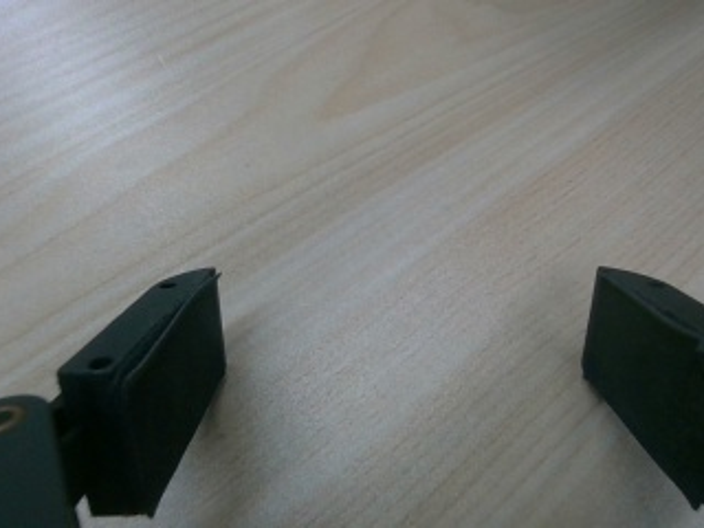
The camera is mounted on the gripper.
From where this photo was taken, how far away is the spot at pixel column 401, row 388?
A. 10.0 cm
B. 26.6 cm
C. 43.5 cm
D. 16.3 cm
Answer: A.
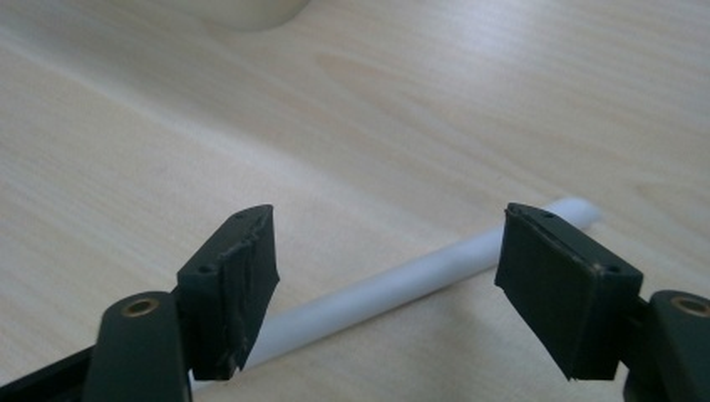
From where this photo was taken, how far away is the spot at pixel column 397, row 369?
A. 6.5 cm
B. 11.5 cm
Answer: B.
